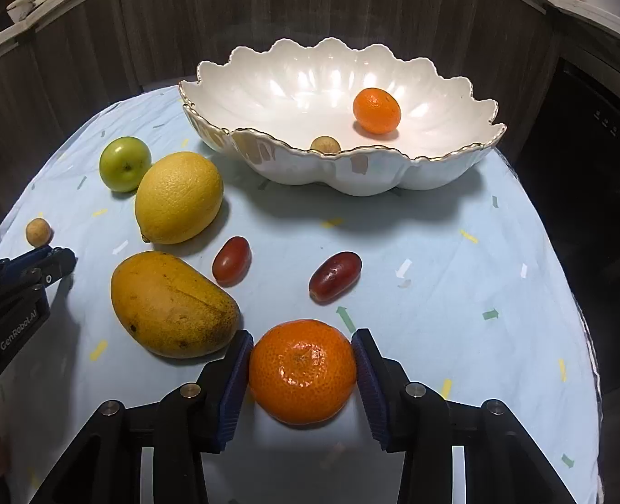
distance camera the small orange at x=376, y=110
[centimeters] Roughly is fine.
22 cm or so.
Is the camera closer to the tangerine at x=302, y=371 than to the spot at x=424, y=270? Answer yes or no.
Yes
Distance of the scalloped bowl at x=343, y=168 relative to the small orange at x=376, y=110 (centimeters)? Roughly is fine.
About 12 cm.
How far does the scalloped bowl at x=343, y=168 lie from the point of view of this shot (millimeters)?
About 140 mm from the camera.
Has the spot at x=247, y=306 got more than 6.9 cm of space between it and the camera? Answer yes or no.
Yes
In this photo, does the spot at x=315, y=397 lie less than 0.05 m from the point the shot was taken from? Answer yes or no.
No
